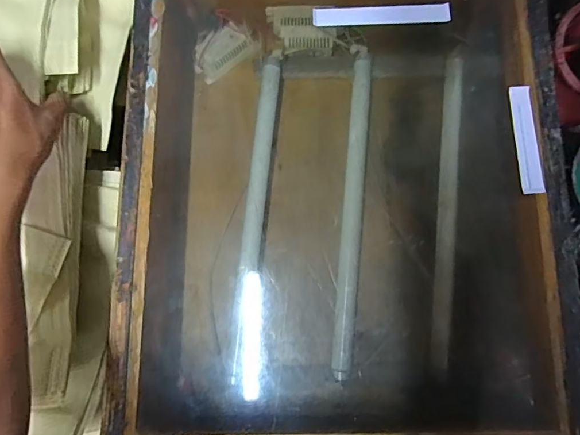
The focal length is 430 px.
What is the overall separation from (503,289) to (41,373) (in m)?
0.550

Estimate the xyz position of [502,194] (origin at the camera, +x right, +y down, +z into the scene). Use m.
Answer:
(0.298, -0.033, 0.581)

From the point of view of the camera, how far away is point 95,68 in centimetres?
51.7

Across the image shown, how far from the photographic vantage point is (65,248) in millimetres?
454

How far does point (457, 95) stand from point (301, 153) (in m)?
0.231

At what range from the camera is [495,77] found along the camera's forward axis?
0.600 m

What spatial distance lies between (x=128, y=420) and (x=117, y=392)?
0.030 m

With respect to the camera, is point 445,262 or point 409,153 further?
point 409,153

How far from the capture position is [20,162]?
37.8cm

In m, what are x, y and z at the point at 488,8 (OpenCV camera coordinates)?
(0.279, -0.292, 0.578)

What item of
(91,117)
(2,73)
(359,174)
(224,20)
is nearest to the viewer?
(2,73)

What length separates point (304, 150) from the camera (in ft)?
2.034

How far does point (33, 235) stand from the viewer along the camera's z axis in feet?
1.484

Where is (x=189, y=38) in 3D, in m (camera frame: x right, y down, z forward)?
(-0.146, -0.264, 0.627)

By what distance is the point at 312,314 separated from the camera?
551 millimetres

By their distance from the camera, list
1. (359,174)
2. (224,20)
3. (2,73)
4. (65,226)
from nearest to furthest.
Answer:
(2,73), (65,226), (359,174), (224,20)

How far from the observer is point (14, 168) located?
37.2 cm

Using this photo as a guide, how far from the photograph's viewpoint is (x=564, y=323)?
0.435 m

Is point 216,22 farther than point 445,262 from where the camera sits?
Yes

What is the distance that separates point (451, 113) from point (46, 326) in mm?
547

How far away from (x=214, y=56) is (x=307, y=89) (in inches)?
5.67

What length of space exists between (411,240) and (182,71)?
413mm

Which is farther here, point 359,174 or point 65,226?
point 359,174
